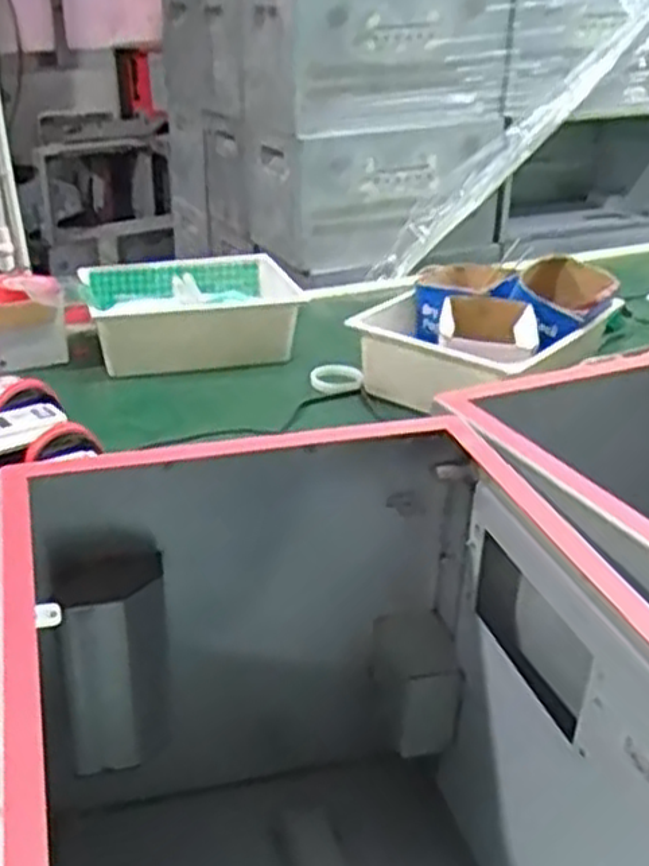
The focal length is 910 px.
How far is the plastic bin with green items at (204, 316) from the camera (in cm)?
164.2
